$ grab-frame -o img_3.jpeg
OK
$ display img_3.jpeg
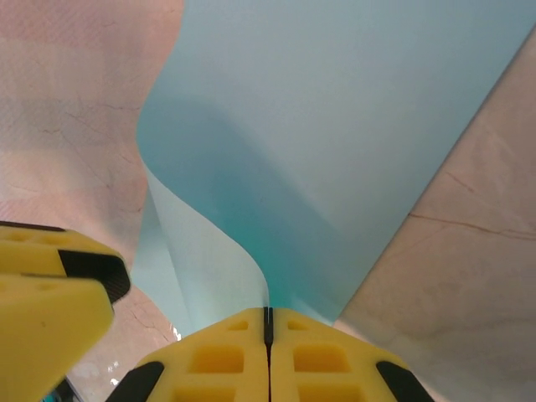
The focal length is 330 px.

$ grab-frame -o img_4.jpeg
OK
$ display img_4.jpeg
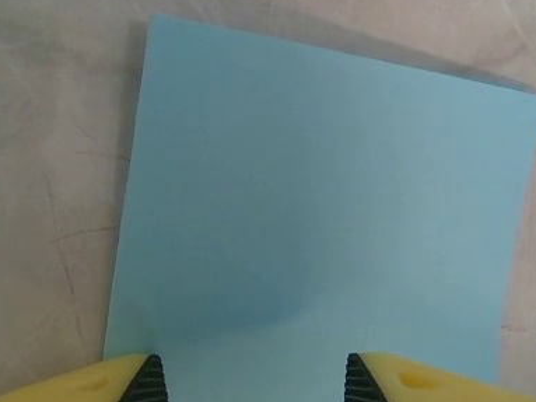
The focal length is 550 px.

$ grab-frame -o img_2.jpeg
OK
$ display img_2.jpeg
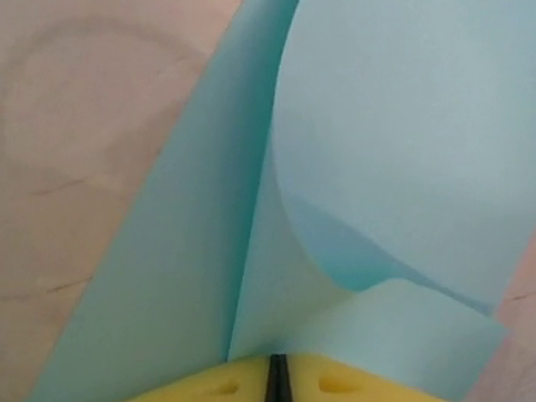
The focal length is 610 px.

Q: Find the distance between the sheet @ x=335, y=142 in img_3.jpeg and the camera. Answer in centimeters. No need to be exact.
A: 9 centimeters
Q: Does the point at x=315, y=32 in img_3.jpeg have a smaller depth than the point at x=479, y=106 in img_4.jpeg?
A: yep
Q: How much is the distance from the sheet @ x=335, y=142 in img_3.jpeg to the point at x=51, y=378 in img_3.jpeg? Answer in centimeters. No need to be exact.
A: 10 centimeters
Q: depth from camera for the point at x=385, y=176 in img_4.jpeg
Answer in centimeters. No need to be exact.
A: 11 centimeters
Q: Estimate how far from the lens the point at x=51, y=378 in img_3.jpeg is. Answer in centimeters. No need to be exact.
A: 8 centimeters
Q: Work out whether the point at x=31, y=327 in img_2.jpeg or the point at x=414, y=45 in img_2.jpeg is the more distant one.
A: the point at x=414, y=45 in img_2.jpeg
